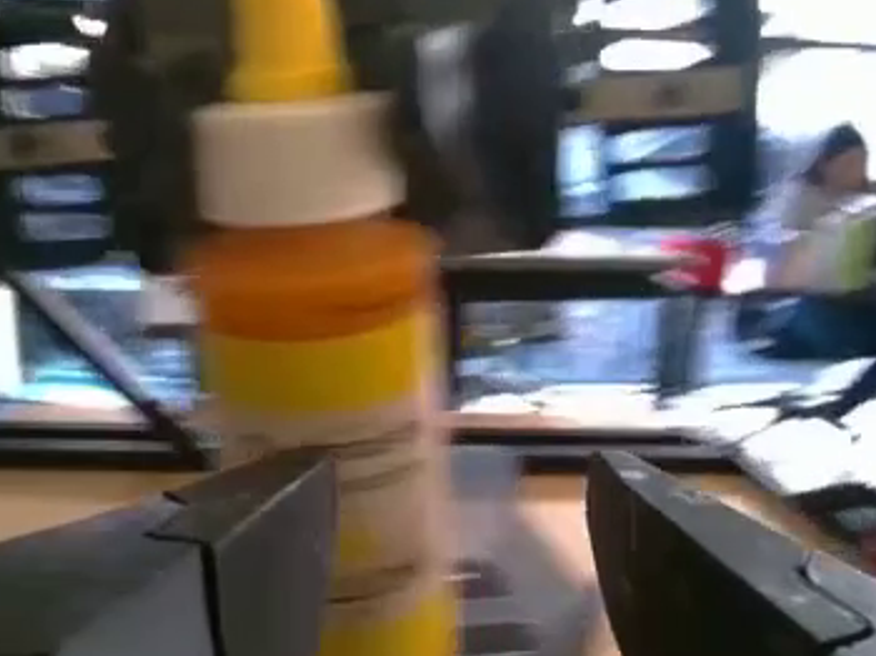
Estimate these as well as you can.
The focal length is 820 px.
1. Alignment to the yellow bottle, two components please: lateral and vertical. [meters] Round it. Format: JSON Positive means right and up.
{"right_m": -0.02, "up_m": 0.03}
2. Alignment to the white cap, two components please: lateral and vertical. [meters] Round it. Format: JSON Positive means right and up.
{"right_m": -0.02, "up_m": 0.04}
